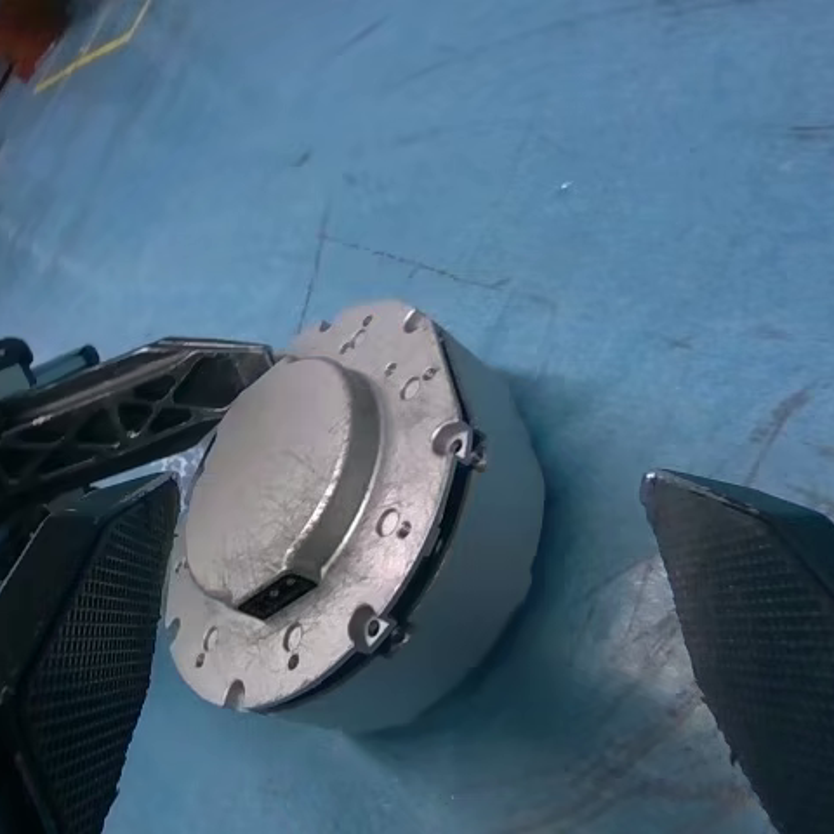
If the picture were rotated 90 degrees to the right, would the lid sit below or above the motor housing?
above

If the two objects switched spots, which would shift left in the camera's view, the lid or the motor housing?
the motor housing

